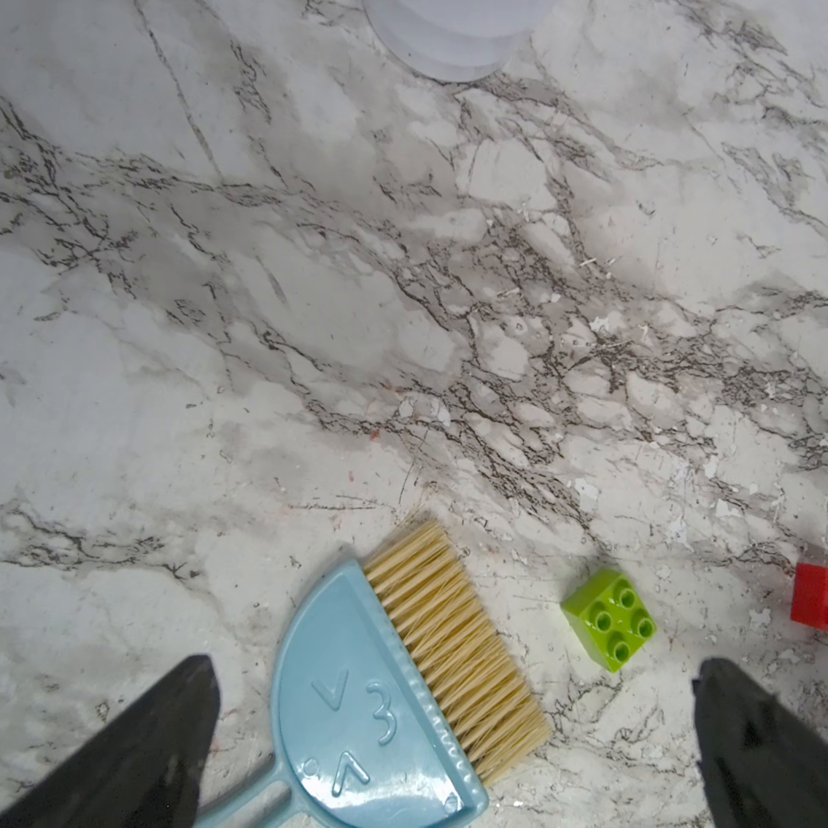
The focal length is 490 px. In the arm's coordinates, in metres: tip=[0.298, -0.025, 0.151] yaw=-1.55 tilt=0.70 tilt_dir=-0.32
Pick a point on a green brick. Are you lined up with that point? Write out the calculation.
Green brick: pixel (603, 610)
Where the gripper would land, going straight down: (370, 574)
Offset right in the image ≈ 0.108 m
Offset up in the image ≈ -0.017 m
Image right, in the arm's axes = (cos(yaw), sin(yaw)) = (cos(-1.55), sin(-1.55)) = (0.021, -1.000)
Image up, in the arm's axes = (-sin(yaw), cos(yaw)) = (1.000, 0.021)
Move = offset right × image right + offset up × image up = 0.108 × (0.021, -1.000) + (-0.017) × (1.000, 0.021) = (-0.015, -0.108) m
New position = tip + move = (0.298, -0.025) + (-0.015, -0.108) = (0.283, -0.133) m
Length of the move = √((-0.015)² + (-0.108)²) = 0.109 m
Lined up (within 0.02 m)? 0.109 ≥ 0.02, so no
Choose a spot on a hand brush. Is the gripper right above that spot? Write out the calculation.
Hand brush: pixel (404, 705)
Where the gripper would land, going straight down: (370, 574)
Offset right in the image ≈ 0.017 m
Offset up in the image ≈ -0.053 m
Image right, in the arm's axes = (cos(yaw), sin(yaw)) = (cos(-1.55), sin(-1.55)) = (0.021, -1.000)
Image up, in the arm's axes = (-sin(yaw), cos(yaw)) = (1.000, 0.021)
Move = offset right × image right + offset up × image up = 0.017 × (0.021, -1.000) + (-0.053) × (1.000, 0.021) = (-0.053, -0.018) m
New position = tip + move = (0.298, -0.025) + (-0.053, -0.018) = (0.245, -0.043) m
Length of the move = √((-0.053)² + (-0.018)²) = 0.056 m
Lined up (within 0.02 m)? 0.056 ≥ 0.02, so no
